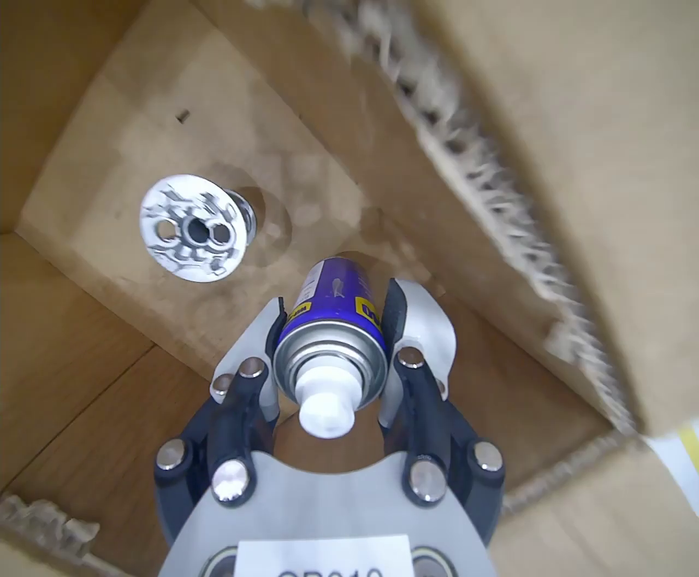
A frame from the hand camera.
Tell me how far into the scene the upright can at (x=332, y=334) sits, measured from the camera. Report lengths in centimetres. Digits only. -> 8.8
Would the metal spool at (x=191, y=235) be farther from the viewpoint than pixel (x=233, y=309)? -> No.
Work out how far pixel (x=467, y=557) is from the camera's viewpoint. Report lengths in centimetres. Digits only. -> 4.6
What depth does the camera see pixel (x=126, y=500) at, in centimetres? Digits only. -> 14.1
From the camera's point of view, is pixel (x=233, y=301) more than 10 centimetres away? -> Yes.
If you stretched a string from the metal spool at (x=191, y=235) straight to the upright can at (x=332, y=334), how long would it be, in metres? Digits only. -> 0.112
